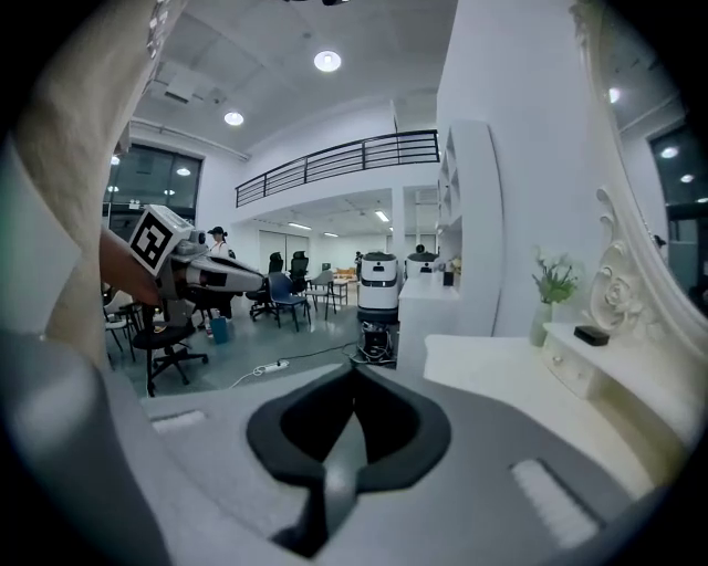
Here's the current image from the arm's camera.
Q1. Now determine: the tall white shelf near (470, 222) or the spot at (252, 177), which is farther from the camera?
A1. the spot at (252, 177)

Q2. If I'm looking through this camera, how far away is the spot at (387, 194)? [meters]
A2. About 3.427 m from the camera.

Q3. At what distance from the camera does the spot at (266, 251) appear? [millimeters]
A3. That's 5221 mm.

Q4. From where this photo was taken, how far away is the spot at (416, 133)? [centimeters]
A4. I'd estimate 285.4 cm.

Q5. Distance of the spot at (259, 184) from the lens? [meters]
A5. Around 4.313 m.

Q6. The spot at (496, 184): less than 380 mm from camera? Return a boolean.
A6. false

